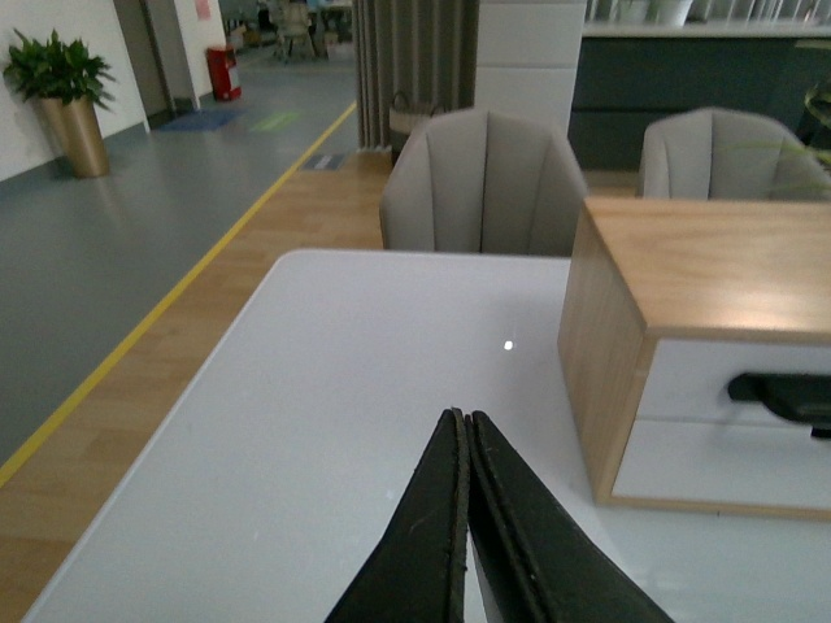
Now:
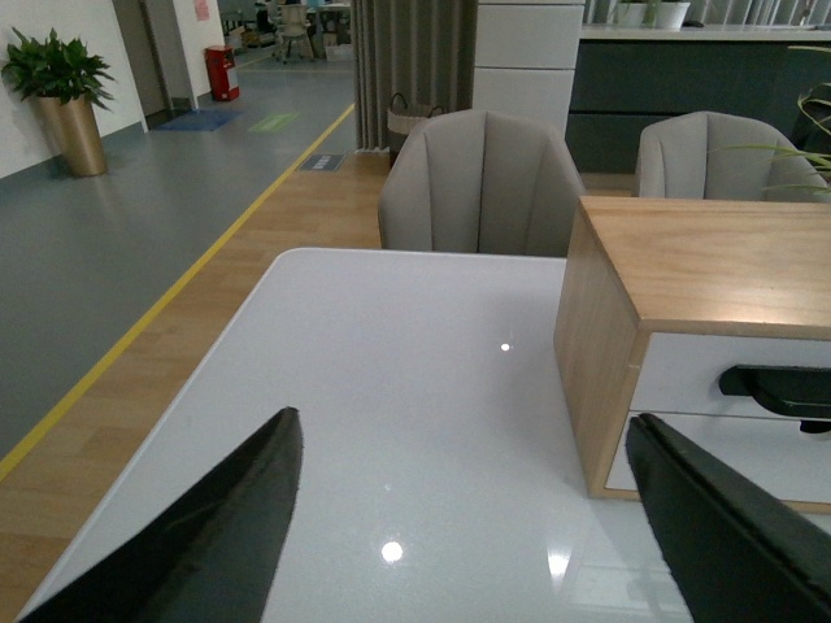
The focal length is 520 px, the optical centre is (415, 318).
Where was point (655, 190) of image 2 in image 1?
[659, 189]
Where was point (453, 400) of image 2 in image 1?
[457, 404]
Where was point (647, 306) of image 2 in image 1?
[653, 312]
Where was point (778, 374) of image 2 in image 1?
[788, 381]
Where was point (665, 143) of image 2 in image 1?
[669, 141]
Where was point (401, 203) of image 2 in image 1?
[403, 203]
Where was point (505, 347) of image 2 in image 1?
[508, 346]
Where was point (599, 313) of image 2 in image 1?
[604, 318]
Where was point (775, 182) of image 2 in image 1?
[782, 181]
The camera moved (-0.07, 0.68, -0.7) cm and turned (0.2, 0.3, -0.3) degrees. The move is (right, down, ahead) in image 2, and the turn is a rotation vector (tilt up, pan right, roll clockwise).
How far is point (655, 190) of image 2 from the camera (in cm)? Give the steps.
Match in image 1: (659, 189)
Lens distortion: small
With the camera's turn undone = (659, 189) rotated by (-0.2, -0.3, 0.3) degrees = (656, 193)
Shift in y = 193 - 190 = 3 px, too small to triangulate
Depth ≈ 120.1 cm
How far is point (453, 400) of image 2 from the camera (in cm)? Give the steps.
Match in image 1: (457, 404)
Lens distortion: small
With the camera's turn undone = (457, 404) rotated by (-0.2, -0.3, 0.3) degrees = (454, 406)
Shift in y = 406 - 400 = 6 px, too small to triangulate
Depth ≈ 63.5 cm
